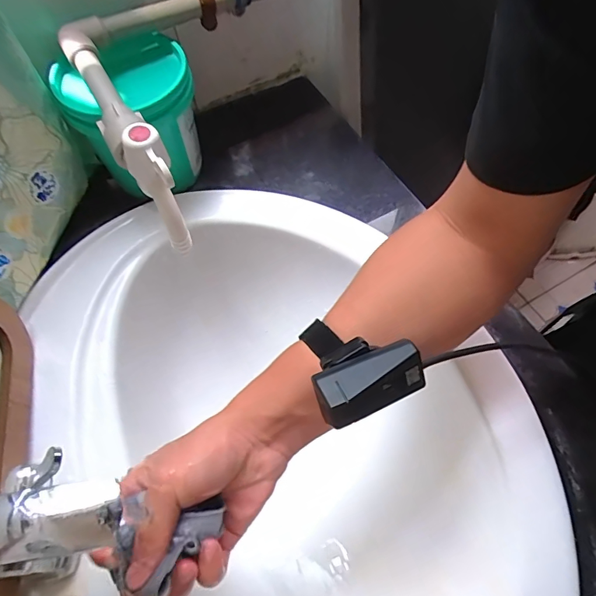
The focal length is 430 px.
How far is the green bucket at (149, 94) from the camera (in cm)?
46.2
